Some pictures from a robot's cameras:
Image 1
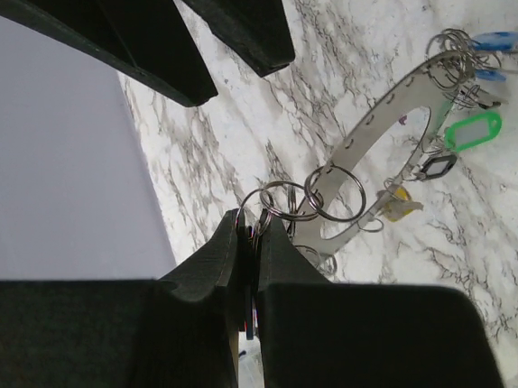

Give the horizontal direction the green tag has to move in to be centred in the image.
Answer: Left.
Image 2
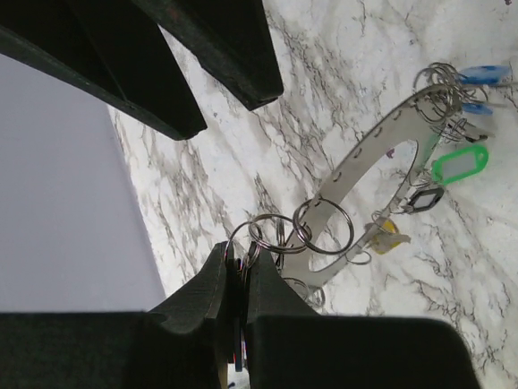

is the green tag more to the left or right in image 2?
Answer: Right.
